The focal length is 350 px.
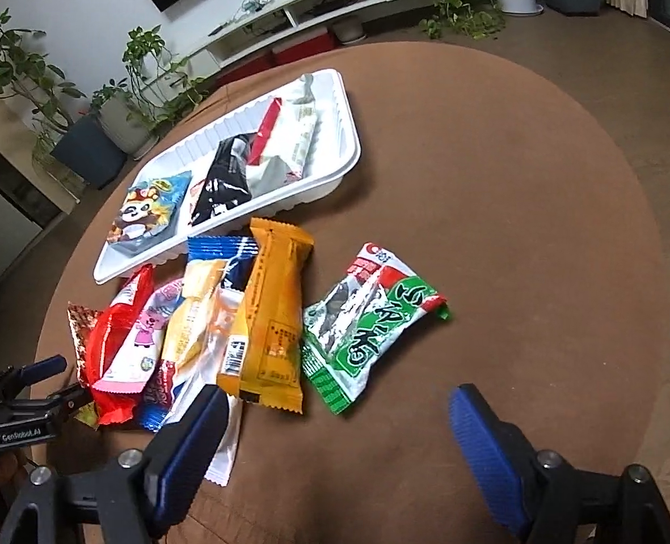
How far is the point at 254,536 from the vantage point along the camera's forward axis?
0.462ft

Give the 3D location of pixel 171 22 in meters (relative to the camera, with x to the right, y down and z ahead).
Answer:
(-1.009, -1.587, 1.585)

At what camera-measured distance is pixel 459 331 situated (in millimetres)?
164

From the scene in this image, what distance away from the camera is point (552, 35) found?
116.0 centimetres

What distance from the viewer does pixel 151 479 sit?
0.193 feet

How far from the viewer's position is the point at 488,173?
0.210 m

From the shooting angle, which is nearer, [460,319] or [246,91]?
[460,319]

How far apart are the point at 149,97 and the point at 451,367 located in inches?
93.27

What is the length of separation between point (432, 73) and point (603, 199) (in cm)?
22.4

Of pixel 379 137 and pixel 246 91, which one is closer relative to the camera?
pixel 379 137

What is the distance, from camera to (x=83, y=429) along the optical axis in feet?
0.766

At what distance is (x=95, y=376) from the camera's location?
0.183 m

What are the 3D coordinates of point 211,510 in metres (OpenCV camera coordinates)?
(-0.072, 0.136, 0.157)

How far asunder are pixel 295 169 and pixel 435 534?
0.250 meters

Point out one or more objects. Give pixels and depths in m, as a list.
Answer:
- green seaweed packet [369, 323]: 0.166 m
- orange packet [276, 312]: 0.176 m

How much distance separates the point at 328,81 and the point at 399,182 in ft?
0.571

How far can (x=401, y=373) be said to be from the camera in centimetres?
16.4

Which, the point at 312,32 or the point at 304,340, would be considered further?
the point at 312,32
